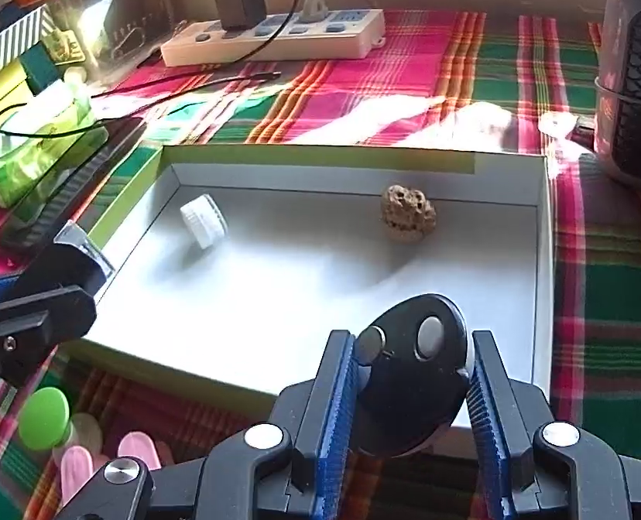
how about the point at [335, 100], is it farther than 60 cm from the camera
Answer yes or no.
no
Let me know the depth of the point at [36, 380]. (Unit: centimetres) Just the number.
23.7
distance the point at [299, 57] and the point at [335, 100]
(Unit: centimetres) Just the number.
10.9
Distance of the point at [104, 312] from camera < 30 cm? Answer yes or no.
yes
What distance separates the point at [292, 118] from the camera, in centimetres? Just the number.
35.8
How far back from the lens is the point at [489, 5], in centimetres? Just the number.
46.4
